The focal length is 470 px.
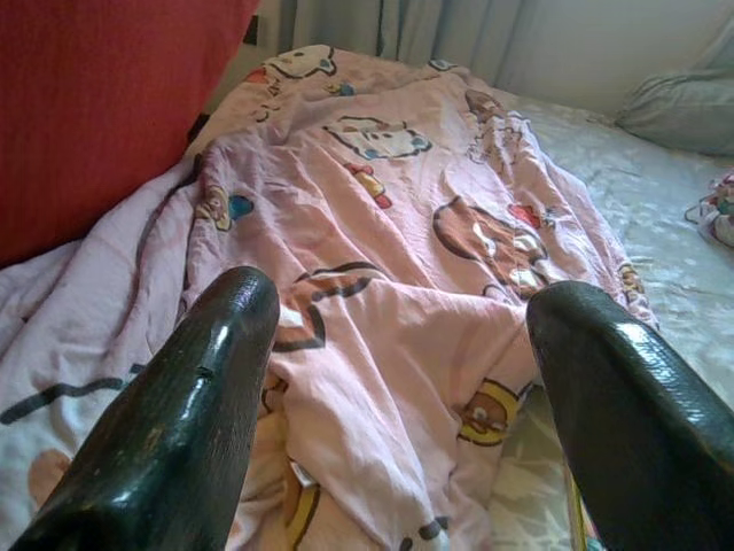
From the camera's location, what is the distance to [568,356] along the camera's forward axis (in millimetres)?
85

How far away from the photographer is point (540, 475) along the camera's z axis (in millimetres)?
436

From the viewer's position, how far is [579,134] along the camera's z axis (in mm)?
1247

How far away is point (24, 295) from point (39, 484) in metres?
0.159

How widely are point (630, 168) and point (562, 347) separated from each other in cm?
124.4

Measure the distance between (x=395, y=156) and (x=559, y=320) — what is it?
0.793 metres

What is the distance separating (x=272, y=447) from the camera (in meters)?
0.351

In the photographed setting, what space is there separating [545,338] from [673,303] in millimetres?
781

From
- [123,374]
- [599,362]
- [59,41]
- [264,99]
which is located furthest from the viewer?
[264,99]

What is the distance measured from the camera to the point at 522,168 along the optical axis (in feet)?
2.921

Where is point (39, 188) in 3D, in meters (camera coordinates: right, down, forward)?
(-0.274, -0.070, 0.380)

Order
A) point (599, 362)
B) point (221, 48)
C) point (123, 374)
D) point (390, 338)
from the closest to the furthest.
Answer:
1. point (599, 362)
2. point (123, 374)
3. point (390, 338)
4. point (221, 48)

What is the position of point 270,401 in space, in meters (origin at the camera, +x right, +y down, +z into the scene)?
(-0.081, 0.104, 0.375)

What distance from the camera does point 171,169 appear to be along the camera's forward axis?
2.037 feet

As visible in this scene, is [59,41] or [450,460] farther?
[450,460]

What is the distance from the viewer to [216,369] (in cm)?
6.6

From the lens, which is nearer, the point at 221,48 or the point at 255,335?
the point at 255,335

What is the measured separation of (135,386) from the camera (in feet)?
0.208

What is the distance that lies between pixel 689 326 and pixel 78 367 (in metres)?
0.787

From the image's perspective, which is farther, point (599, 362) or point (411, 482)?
point (411, 482)

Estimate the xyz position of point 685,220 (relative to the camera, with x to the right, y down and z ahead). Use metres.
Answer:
(0.672, -0.111, 0.967)

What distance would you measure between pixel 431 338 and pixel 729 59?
4.828 feet

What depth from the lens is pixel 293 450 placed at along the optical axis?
331 mm
